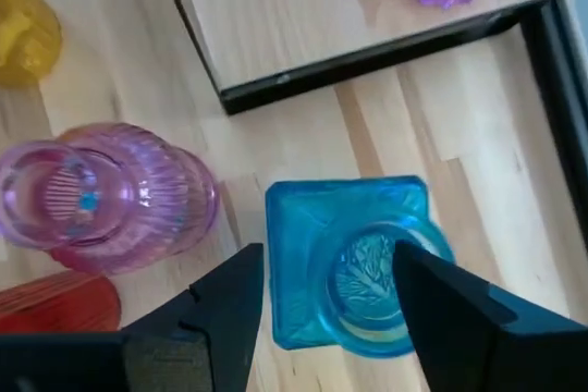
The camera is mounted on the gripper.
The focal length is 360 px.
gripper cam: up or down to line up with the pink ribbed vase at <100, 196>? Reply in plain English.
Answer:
Up, toward the pink ribbed vase at <100, 196>.
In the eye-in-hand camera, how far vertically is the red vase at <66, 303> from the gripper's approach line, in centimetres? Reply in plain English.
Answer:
That's 5.4 cm down, gripper frame.
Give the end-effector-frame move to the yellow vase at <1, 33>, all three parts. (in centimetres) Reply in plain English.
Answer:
Move the gripper 15.8 cm to the left, 7.0 cm up and 9.5 cm forward.
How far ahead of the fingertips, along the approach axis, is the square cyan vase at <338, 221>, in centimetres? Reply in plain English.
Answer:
Roughly 2.6 cm ahead of the tips.
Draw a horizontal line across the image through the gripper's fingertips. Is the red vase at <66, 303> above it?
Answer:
No.
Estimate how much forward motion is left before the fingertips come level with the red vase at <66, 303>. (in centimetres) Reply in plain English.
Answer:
The red vase at <66, 303>: 4.6 cm.
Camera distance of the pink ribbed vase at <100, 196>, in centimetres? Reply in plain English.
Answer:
About 10.3 cm from the camera.
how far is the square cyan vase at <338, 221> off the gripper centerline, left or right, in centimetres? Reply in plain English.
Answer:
I'd say 0.4 cm to the right.
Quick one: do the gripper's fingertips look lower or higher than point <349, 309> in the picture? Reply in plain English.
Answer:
In the picture, the gripper's fingertips appear higher than point <349, 309>.
